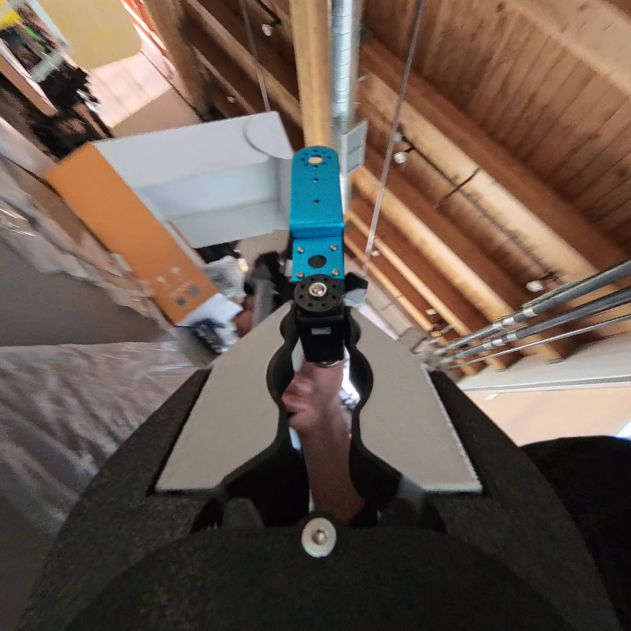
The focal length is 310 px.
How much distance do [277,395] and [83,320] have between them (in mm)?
265

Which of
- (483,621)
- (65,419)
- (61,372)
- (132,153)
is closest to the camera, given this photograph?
(483,621)

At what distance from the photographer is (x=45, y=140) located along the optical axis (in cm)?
291.4

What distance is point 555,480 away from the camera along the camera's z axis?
27.6 cm

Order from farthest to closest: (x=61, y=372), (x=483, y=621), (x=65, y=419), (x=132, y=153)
(x=132, y=153) → (x=61, y=372) → (x=65, y=419) → (x=483, y=621)

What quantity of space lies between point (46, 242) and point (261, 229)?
1.861 ft

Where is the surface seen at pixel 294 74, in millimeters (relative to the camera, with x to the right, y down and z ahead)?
(-288, -3414, 4722)

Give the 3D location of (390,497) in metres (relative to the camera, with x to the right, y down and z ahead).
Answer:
(0.017, 0.041, 0.066)

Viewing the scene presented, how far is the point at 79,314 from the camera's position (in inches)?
10.82

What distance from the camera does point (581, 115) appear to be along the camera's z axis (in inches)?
87.92

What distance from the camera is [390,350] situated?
10.1cm

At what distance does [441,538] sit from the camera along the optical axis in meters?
0.05

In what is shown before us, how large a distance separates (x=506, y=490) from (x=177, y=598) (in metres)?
0.06

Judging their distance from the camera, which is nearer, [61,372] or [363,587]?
[363,587]

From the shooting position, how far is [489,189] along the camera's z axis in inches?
115.89

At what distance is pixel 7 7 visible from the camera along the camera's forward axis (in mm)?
926

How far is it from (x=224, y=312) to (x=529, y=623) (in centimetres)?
69.7

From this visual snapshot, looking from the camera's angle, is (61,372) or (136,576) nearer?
(136,576)

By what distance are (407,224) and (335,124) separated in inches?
74.62

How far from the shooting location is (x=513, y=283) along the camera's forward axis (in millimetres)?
3772

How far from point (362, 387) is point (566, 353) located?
4448 millimetres

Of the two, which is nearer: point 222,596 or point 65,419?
point 222,596

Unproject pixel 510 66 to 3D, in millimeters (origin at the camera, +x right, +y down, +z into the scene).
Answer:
(1464, -1841, 2419)
